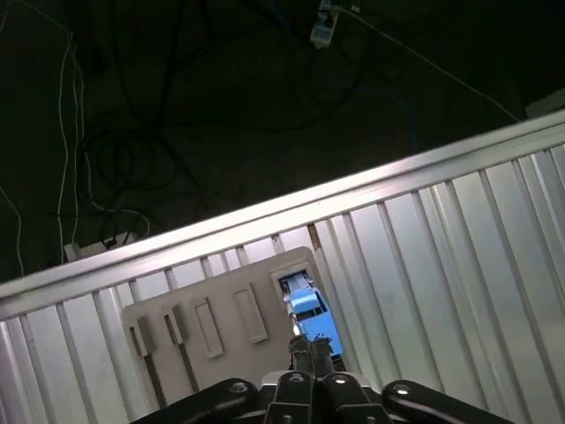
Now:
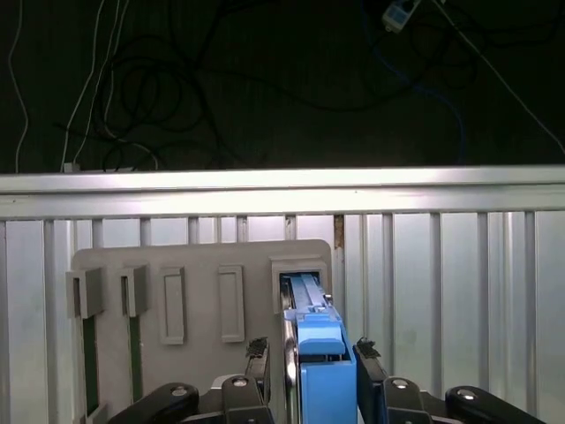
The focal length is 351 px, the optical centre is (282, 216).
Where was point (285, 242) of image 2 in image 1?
[277, 256]
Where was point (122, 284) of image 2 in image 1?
[166, 322]
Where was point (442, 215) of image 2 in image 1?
[386, 202]
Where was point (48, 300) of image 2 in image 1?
[111, 353]
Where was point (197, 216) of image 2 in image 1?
[206, 256]
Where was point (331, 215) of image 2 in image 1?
[305, 226]
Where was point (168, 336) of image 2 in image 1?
[210, 351]
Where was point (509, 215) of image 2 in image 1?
[434, 187]
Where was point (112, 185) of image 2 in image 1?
[134, 252]
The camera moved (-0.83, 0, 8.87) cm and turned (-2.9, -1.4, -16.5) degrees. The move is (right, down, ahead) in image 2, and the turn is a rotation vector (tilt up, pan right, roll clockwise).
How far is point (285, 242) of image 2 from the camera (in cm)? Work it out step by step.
Match in image 1: (277, 256)
Lens distortion: small
Corrected for the turn = (277, 256) rotated by (2.9, 1.4, 16.5) degrees = (277, 236)
Shift in x = 277 - 285 = -8 px, too small to triangulate
Depth by eye ~ 28.1 cm
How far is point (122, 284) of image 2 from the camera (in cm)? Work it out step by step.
Match in image 1: (166, 322)
Lens distortion: small
Corrected for the turn = (166, 322) rotated by (2.9, 1.4, 16.5) degrees = (154, 267)
Shift in x = 154 - 122 = 32 px
Pixels from centre = 154 - 282 = -128 px
Depth = (focal length * move right - pixels from centre * move ahead) / shift = (351 * (-0.83) - (-128) * 8.87) / 32 = (-291.33 - (-1135.36)) / 32 = 844.03 / 32 = 26.4 cm
